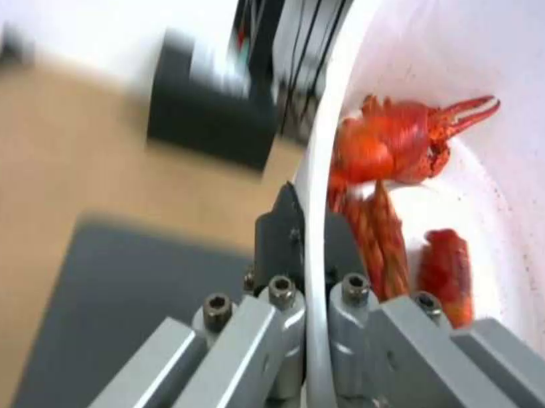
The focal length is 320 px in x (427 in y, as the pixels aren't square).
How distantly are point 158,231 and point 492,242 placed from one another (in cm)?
39.1

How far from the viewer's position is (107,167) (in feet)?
1.64

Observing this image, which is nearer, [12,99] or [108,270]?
[108,270]

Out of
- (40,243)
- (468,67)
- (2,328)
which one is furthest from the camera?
(40,243)

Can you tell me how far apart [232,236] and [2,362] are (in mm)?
289

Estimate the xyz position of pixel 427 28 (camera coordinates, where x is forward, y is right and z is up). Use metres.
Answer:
(0.175, 0.083, 0.071)

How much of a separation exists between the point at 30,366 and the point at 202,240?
0.23 metres

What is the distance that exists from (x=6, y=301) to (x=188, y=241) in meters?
0.21

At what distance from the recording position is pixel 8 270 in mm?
347

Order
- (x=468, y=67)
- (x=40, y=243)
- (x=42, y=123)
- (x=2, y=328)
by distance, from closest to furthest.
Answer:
1. (x=468, y=67)
2. (x=2, y=328)
3. (x=40, y=243)
4. (x=42, y=123)

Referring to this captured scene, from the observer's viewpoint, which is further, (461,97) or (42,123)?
(42,123)

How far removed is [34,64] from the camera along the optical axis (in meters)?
0.55

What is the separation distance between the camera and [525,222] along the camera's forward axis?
0.21m

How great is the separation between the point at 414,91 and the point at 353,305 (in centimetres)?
14.1

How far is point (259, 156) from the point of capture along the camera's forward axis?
604mm

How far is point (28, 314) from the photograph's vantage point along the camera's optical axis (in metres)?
0.33

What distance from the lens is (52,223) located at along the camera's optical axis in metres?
0.40

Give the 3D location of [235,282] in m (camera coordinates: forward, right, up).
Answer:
(0.443, -0.050, -0.081)

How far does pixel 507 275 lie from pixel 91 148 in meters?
0.55

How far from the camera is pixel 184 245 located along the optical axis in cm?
45.3

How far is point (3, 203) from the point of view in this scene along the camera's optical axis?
0.40 m

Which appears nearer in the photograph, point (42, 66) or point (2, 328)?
point (2, 328)

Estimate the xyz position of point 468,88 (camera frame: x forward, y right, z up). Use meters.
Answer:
(0.200, 0.121, 0.053)
